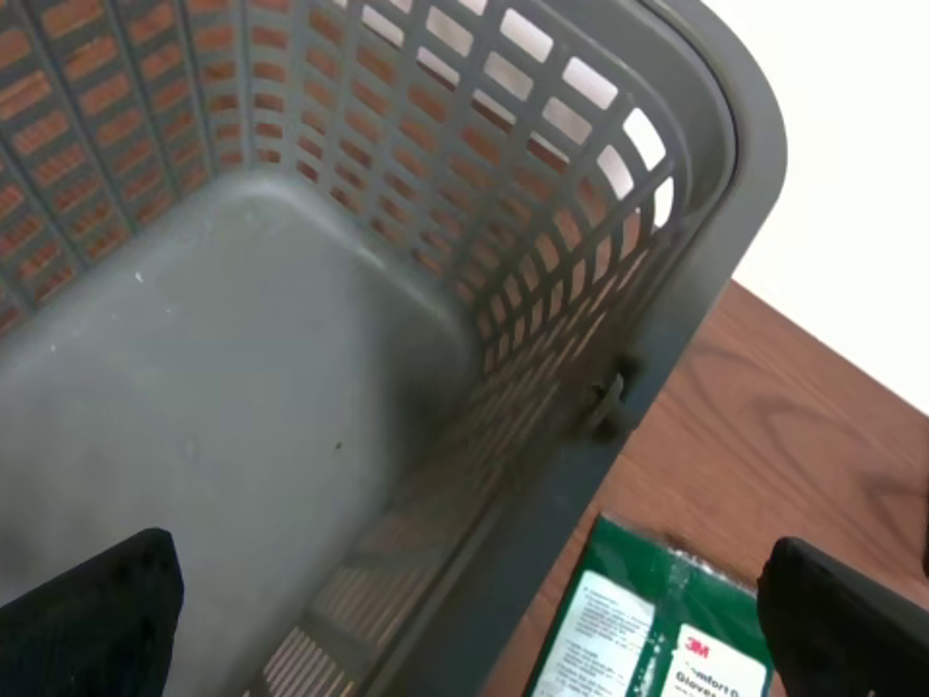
Question: Can you confirm the jaws are lined up with the grey plastic basket at <440, 190> to within 2 inches? True or false?
Answer: True

Question: Is the grey plastic basket at <440, 190> still farther away than 6 inches along the line the tool tip is pointing? True or false?
Answer: True

Question: What move in the plane perpendicular to the gripper's axis makes the tool tip face the green packet at <655, 636> head-on?
Answer: Right by 5 inches and down by 11 inches

Question: How far is the green packet at <655, 636> beyond where the jaws currently end, along the gripper axis?
Answer: 8 inches

